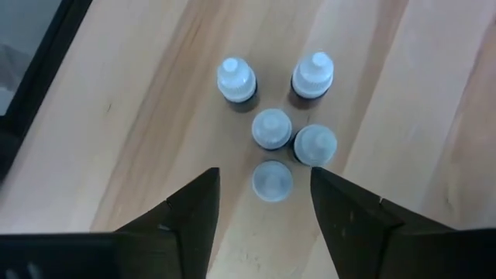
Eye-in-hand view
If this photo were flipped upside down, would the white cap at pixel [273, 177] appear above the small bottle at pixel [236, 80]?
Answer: Yes
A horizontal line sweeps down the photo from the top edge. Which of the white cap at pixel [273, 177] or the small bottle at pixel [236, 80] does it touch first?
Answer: The small bottle
